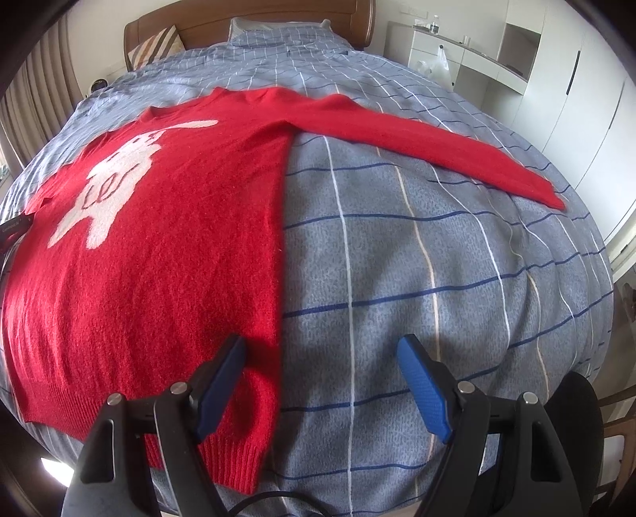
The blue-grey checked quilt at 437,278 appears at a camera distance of 12.8 cm.
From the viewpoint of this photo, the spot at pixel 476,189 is 18.3 cm away.
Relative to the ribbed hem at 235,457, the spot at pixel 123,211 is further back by 3.5 cm.
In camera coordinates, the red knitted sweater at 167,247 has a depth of 12.4 cm.
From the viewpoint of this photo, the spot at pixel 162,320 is 11.0 cm away.
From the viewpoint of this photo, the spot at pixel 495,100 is 143.5 cm away.
